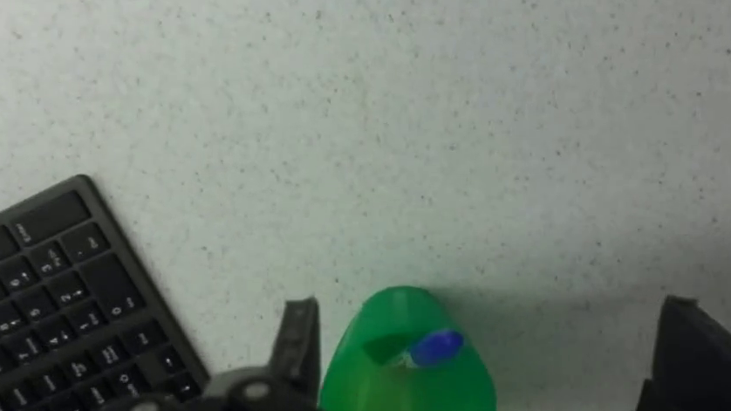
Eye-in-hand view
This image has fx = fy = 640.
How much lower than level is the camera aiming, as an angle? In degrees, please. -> 74 deg
